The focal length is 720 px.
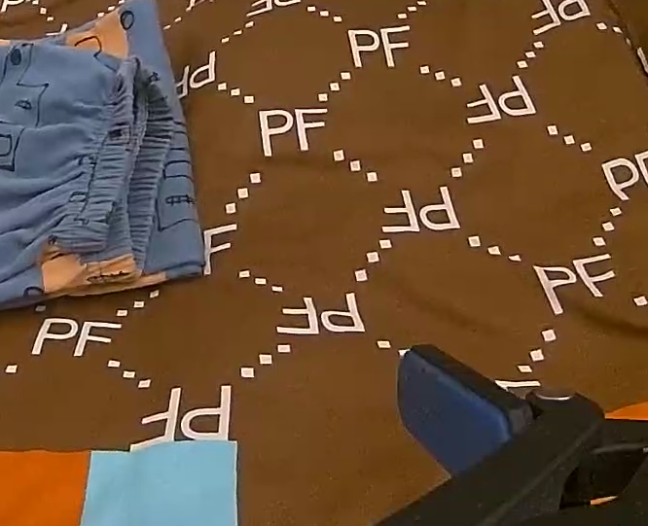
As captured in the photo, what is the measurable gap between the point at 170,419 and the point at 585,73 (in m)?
0.246

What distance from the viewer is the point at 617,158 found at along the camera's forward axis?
0.306m

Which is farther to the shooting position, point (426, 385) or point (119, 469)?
point (119, 469)

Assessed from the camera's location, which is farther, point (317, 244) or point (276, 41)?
point (276, 41)

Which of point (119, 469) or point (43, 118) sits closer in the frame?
point (119, 469)

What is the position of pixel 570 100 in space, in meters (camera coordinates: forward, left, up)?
(0.323, -0.118, 0.072)

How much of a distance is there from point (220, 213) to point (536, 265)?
140 millimetres

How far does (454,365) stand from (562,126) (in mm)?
227

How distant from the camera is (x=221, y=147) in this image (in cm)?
33.2

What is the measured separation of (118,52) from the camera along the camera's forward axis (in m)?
0.350

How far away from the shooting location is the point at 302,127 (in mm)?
330

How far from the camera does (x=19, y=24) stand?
456mm

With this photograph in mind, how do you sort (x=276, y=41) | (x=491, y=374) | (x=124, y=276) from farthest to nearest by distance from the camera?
(x=276, y=41) > (x=124, y=276) > (x=491, y=374)

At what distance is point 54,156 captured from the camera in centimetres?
30.7

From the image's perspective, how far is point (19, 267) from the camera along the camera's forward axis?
280 mm

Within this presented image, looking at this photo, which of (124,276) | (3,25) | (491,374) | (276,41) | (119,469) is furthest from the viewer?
(3,25)

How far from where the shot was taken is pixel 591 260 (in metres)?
0.274

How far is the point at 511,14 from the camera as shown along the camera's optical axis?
359mm

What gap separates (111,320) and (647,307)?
8.17 inches

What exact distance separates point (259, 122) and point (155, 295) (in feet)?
0.312

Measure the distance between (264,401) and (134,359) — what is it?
0.195ft

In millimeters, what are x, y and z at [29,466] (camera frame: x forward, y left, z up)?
(212, 90, -67)

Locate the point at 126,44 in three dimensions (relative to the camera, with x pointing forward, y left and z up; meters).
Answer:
(0.352, 0.100, 0.112)
